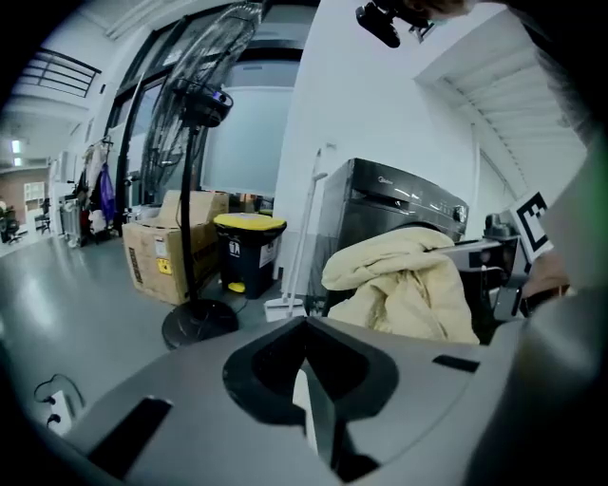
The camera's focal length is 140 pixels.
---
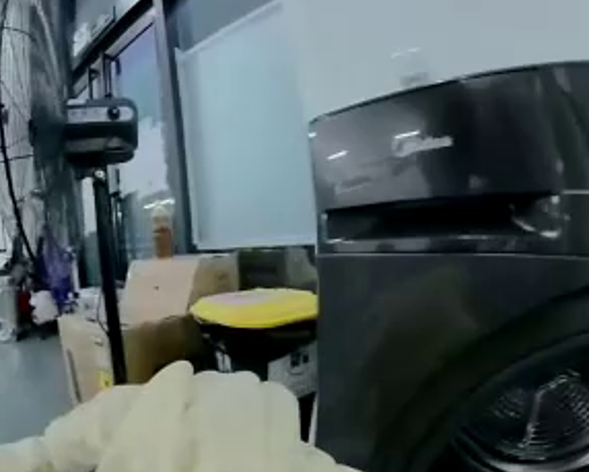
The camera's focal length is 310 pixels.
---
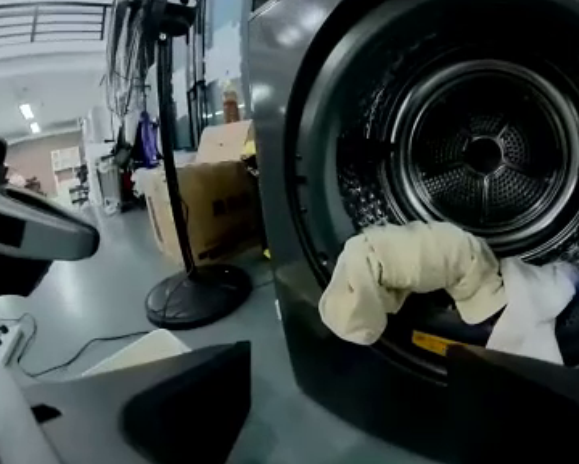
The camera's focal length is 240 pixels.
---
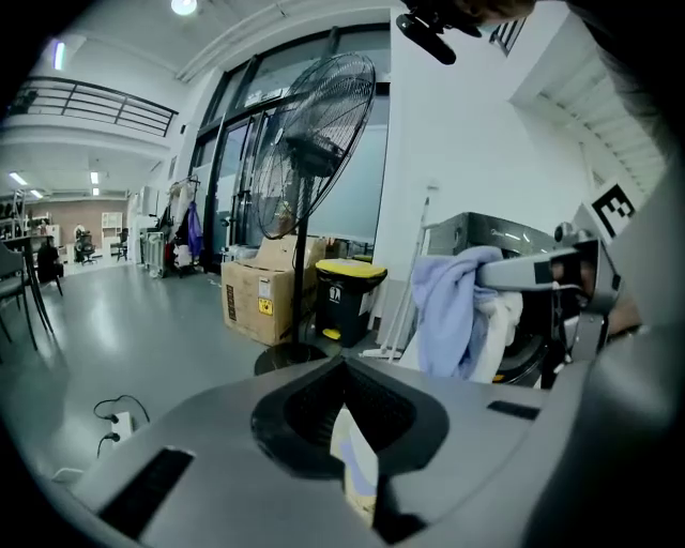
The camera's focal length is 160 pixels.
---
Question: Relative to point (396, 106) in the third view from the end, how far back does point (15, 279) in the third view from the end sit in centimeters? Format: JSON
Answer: {"estimate_cm": 209.7}

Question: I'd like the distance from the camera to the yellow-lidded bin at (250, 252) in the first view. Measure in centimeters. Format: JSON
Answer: {"estimate_cm": 85.7}

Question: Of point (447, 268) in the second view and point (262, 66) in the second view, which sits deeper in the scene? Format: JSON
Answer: {"estimate": "point (262, 66) in the second view"}

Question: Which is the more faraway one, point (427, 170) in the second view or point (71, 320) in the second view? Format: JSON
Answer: {"estimate": "point (71, 320) in the second view"}

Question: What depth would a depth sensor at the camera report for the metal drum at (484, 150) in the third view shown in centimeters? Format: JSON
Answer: {"estimate_cm": 47.0}

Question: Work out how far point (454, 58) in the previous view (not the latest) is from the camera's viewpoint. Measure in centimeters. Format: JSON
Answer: {"estimate_cm": 42.0}

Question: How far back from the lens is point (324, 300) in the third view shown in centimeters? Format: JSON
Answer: {"estimate_cm": 26.7}

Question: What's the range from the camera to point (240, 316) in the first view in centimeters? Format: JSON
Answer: {"estimate_cm": 78.6}

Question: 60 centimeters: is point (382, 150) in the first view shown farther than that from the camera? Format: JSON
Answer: {"estimate": true}

